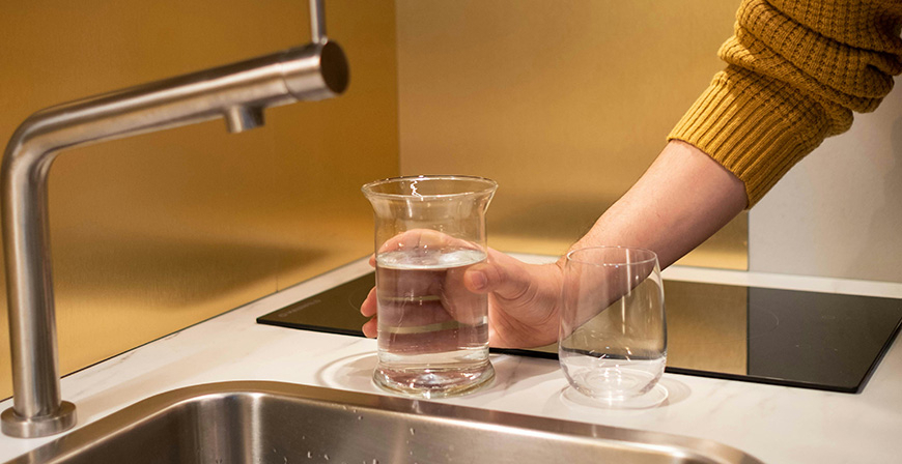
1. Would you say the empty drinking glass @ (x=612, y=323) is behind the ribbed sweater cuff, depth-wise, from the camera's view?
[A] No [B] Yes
[A] No
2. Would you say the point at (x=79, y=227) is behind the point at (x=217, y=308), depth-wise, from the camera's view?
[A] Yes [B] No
[B] No
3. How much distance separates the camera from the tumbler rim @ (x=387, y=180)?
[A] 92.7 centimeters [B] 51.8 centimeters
[A] 92.7 centimeters
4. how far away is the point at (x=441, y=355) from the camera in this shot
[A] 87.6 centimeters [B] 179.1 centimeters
[A] 87.6 centimeters
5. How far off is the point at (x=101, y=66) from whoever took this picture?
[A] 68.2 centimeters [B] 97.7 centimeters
[B] 97.7 centimeters
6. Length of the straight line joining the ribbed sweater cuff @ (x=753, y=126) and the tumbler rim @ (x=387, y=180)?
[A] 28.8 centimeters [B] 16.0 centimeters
[A] 28.8 centimeters
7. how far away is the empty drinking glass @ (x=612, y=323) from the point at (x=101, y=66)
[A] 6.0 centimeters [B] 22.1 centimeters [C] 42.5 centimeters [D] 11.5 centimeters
[C] 42.5 centimeters
